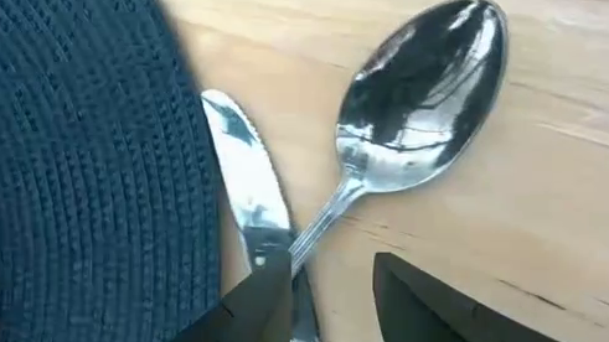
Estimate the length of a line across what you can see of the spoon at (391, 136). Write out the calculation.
Physical size ≈ 3.6 cm
Edge pixels: (345, 96), (436, 174)
Size in the image = √((436 - 345)² + (174 - 96)²) = 120 px
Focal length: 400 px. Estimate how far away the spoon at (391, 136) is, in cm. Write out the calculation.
Distance from the camera = focal length · physical size / size in the image = 400 · 3.6 / 120 = 12.0 cm
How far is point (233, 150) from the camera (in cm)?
14.1
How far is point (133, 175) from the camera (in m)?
0.147
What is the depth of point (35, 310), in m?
0.156
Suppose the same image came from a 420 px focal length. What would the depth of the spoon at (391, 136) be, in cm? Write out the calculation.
Distance from the camera = focal length · physical size / size in the image = 420 · 3.6 / 120 = 12.6 cm
